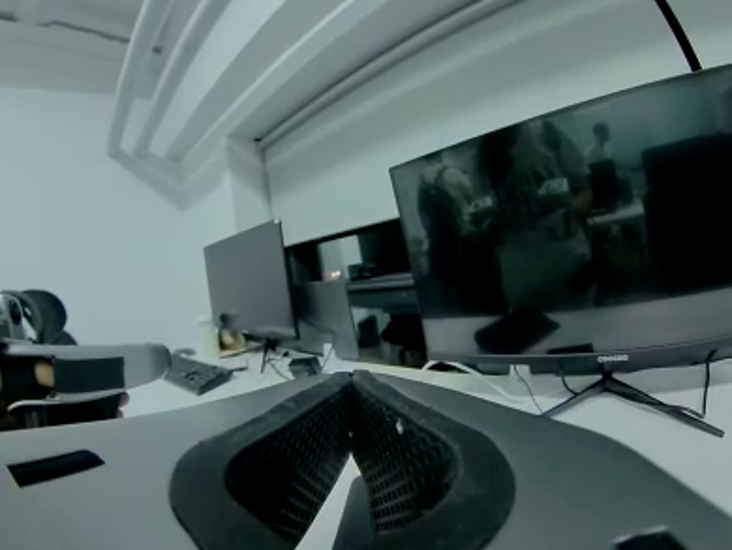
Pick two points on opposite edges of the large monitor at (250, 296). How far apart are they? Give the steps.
True size ≈ 36.0 cm
Opposite edges: (241, 234), (256, 336)
Size in the image = sqrt((256 - 241)^2 + (336 - 234)^2) = 103 px
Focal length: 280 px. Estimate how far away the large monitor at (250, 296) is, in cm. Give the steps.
Depth = focal length * true size / size in the image = 280 * 36.0 / 103 = 97.9 cm
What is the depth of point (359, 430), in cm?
9.4
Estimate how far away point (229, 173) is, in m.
1.349
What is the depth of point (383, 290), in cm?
111.5
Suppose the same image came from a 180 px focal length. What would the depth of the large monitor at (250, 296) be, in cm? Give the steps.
Depth = focal length * true size / size in the image = 180 * 36.0 / 103 = 62.9 cm
